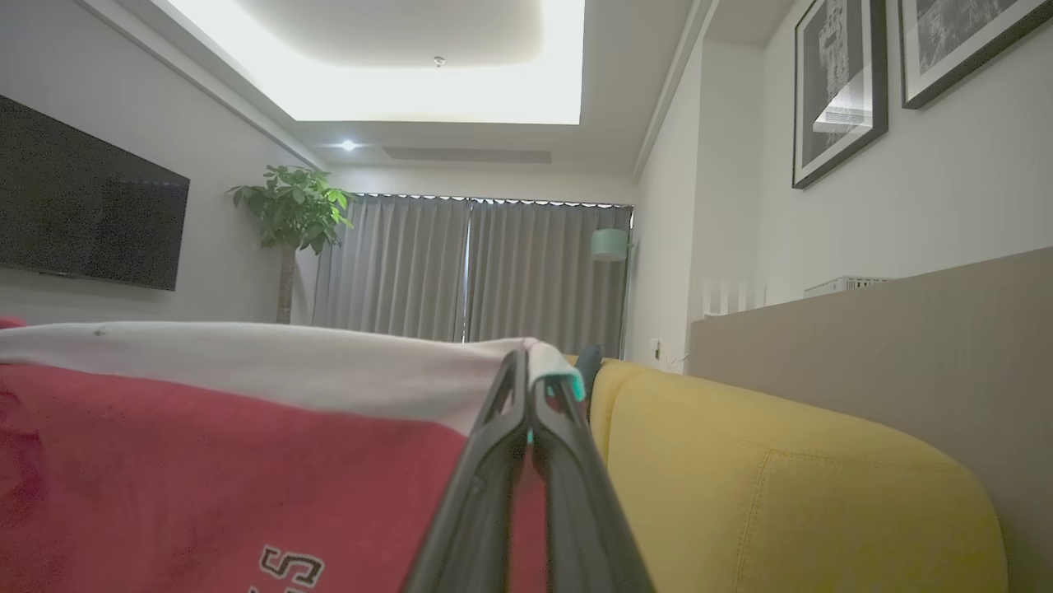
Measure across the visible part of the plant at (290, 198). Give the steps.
Physical size: about 62.1 cm
Edges: (284, 245), (295, 167)
Size in the image = sqrt((295 - 284)^2 + (245 - 167)^2) = 79 px
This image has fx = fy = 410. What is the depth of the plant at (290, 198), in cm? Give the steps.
Depth = focal length * physical size / size in the image = 410 * 62.1 / 79 = 322.3 cm
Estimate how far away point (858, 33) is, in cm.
106.9
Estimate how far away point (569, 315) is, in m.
3.81
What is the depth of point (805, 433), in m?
0.46
